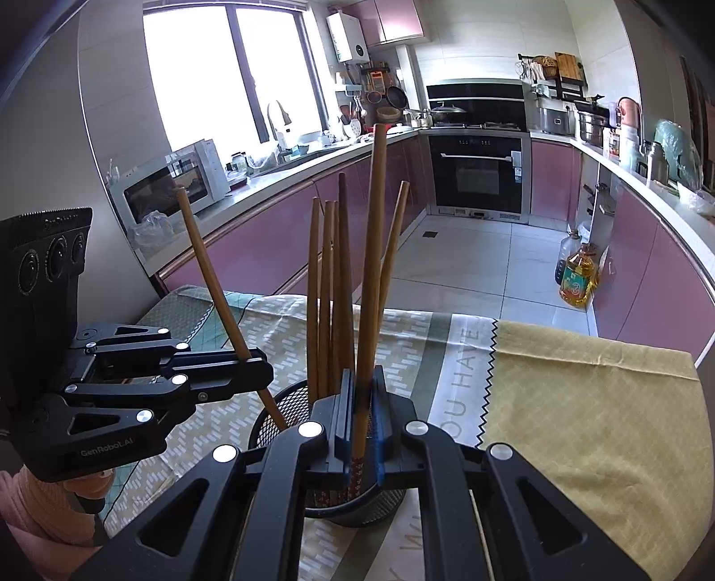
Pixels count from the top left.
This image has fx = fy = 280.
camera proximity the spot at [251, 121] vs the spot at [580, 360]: The spot at [580, 360]
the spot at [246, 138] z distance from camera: 136 cm
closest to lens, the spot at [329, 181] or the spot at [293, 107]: The spot at [329, 181]
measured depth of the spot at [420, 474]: 7 cm
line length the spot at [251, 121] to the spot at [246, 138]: 13 cm
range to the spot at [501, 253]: 165 cm
